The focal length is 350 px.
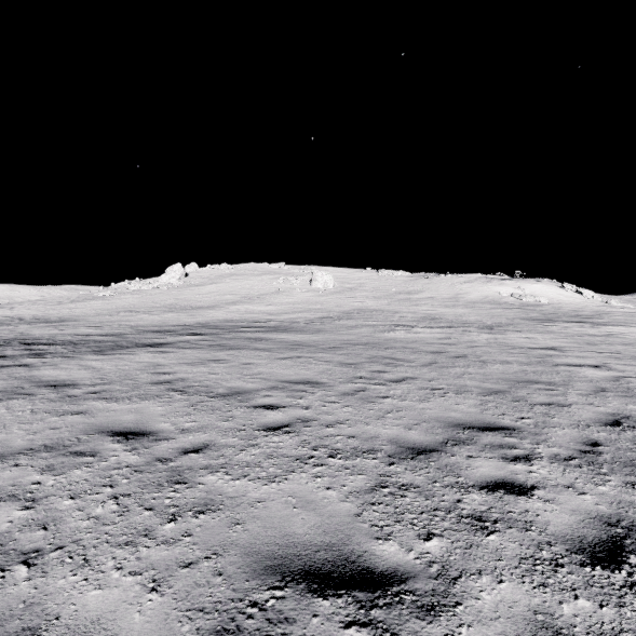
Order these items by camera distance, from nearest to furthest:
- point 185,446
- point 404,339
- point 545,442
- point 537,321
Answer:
point 185,446, point 545,442, point 404,339, point 537,321

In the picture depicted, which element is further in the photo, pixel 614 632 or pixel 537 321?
pixel 537 321

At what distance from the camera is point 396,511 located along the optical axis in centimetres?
353

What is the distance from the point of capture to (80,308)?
3617 cm

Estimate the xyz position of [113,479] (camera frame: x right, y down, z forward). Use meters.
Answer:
(-2.35, 1.86, 4.02)

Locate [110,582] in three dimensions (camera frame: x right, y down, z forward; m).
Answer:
(-1.54, 1.96, 2.61)

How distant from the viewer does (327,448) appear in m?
4.93

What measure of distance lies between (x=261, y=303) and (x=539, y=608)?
1328 inches

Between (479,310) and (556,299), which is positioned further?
(556,299)

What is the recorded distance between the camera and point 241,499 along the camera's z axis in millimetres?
3682

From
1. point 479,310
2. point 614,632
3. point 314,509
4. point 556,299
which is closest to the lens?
point 614,632

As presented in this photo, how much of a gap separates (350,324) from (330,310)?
8811 millimetres

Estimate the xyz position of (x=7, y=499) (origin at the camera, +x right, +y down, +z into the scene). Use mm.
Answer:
(-3223, 1879, 3610)

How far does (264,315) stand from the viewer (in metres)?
27.7

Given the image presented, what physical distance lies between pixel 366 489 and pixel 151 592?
7.27ft

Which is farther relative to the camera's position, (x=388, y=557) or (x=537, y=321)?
(x=537, y=321)

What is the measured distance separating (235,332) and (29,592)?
53.8 feet

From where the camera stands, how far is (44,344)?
47.6ft

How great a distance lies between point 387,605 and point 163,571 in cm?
170

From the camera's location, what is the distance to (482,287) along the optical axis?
39.3 meters

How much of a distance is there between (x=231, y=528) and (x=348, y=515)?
43.8 inches

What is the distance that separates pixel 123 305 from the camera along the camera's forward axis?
36.9 metres

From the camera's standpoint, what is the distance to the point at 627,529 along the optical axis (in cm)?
331
